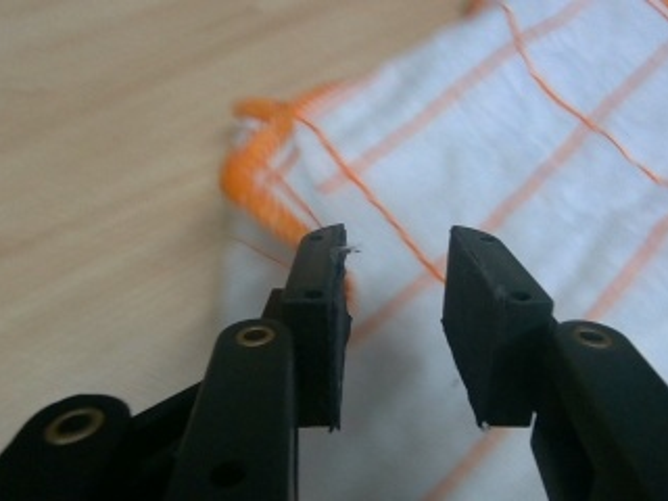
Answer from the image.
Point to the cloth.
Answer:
x=560, y=134
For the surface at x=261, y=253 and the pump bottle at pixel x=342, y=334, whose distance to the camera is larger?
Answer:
Not visible
